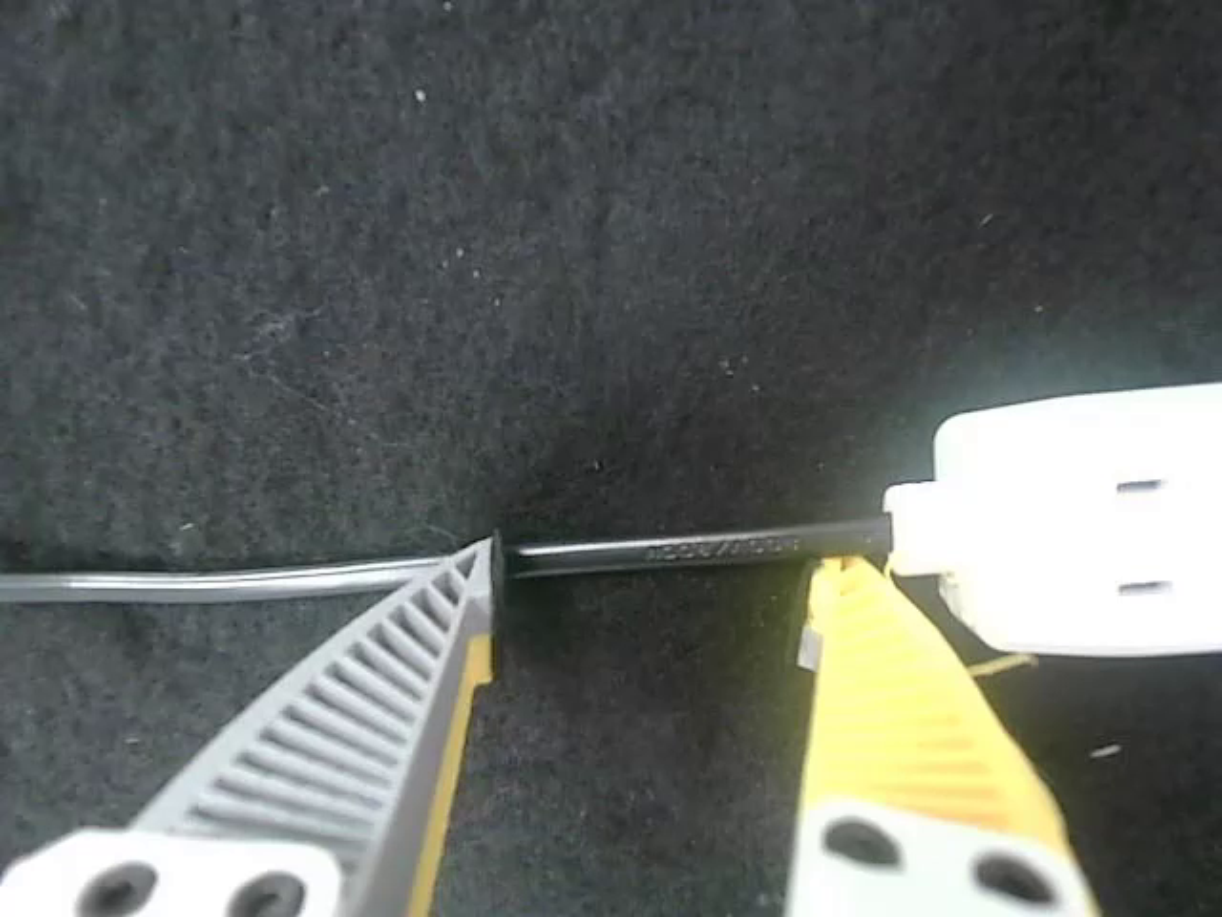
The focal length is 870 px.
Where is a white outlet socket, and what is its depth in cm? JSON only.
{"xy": [1081, 522], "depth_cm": 9.9}
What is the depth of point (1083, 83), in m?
0.109
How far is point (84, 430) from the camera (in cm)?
12.4
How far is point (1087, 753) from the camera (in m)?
0.122
